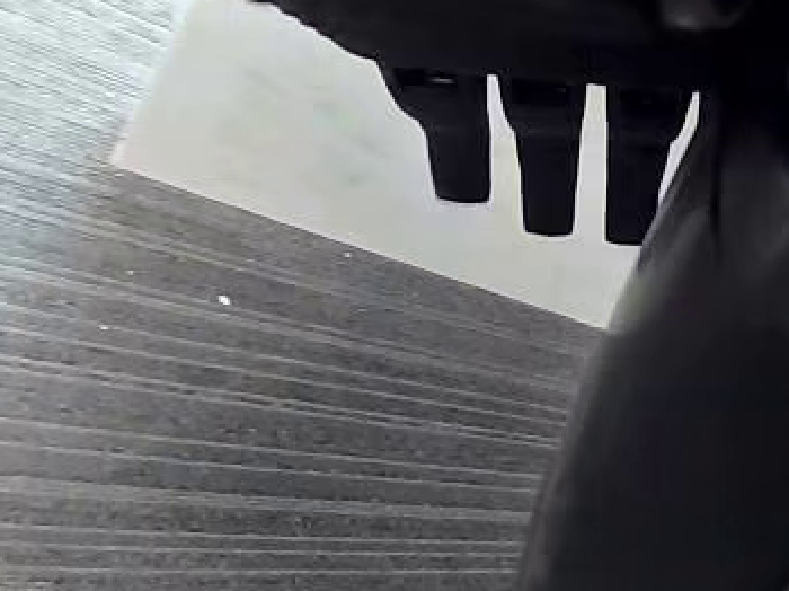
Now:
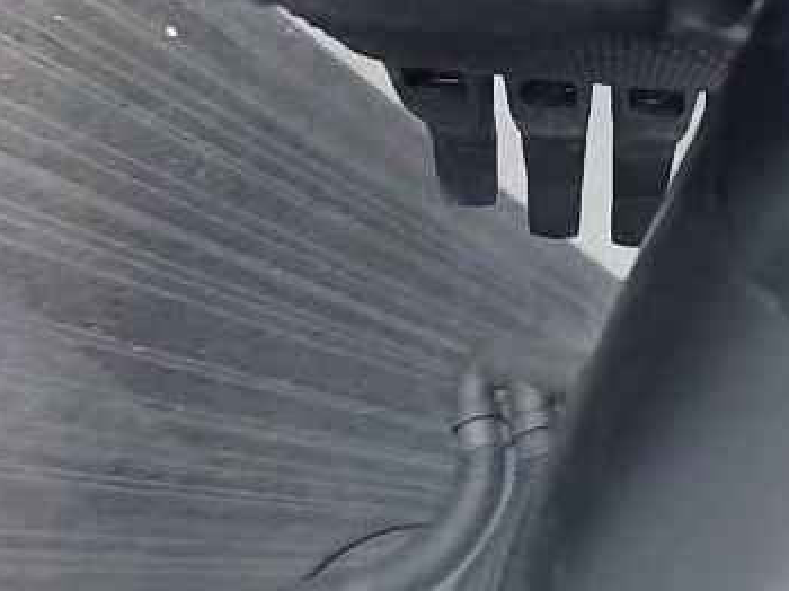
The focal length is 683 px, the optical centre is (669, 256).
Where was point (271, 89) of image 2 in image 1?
[341, 313]
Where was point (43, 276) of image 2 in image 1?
out of view
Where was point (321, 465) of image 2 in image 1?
out of view
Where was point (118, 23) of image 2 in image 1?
[169, 304]
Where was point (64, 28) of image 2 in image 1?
[114, 328]
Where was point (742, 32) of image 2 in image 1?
on the gripper
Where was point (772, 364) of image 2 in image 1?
moved
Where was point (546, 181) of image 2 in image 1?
on the gripper
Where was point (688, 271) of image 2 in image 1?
on the gripper
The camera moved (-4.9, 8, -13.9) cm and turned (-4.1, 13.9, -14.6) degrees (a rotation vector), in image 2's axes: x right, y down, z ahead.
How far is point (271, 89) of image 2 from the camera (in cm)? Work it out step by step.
In image 1: (341, 313)
Lens distortion: small
With the camera's turn undone = (341, 313) rotated by (4.1, -13.9, 14.6) degrees = (108, 147)
Parallax in x = 108 - 271 = -163 px
Pixels from centre = 108 - 669 = -561 px
Depth = (focal length * move right - pixels from centre * move ahead) / parallax = (683 * (-4.9) - (-561) * (-13.9)) / (-163) = (-3346.7 - 7797.9) / (-163) = -11144.6 / (-163) = 68.4 cm
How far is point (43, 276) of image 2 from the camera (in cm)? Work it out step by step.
In image 1: out of view, so can't triangulate
Depth ~ 53.8 cm
